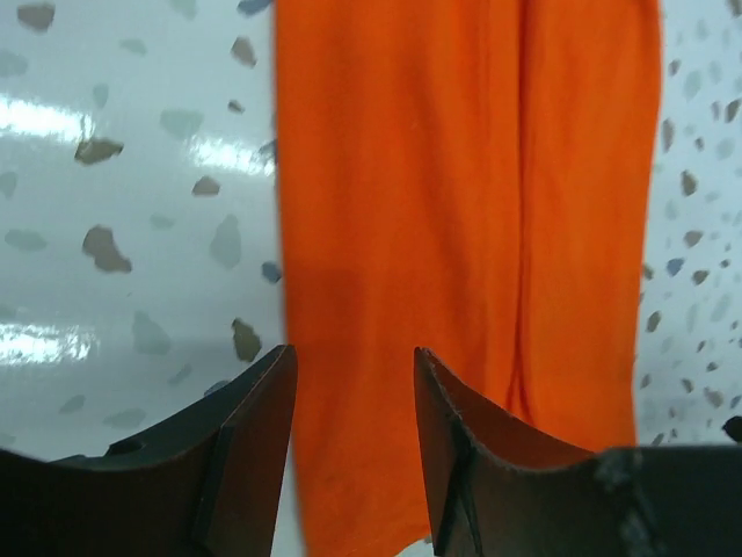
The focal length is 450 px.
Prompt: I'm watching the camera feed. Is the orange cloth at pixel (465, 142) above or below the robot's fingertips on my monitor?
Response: Above

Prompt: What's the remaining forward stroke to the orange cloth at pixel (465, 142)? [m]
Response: 0.115 m

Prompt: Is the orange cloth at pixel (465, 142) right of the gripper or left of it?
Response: Right

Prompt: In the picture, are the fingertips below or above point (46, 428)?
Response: Above

